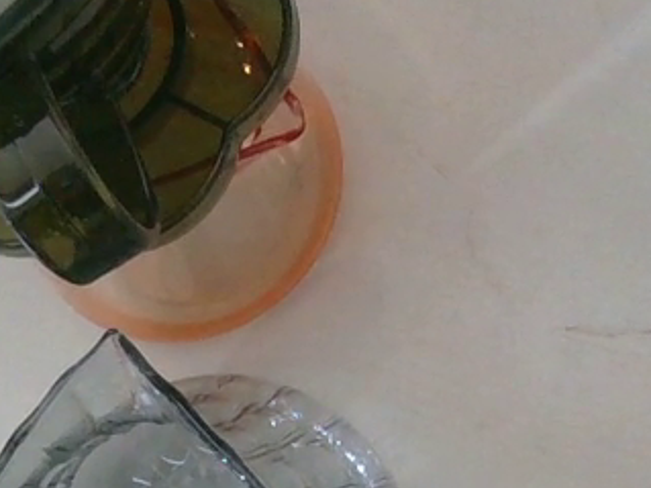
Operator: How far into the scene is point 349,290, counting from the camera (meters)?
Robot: Its depth is about 0.250 m.
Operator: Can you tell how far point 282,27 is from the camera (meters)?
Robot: Point 282,27 sits about 0.175 m away.
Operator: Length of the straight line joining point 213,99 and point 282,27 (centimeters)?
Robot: roughly 2.1 cm
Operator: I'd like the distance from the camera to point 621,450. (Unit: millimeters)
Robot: The camera is 225 mm from point 621,450.
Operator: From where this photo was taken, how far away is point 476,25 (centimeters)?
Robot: Around 27.1 cm.
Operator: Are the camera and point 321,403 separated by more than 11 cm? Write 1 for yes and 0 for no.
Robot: 1
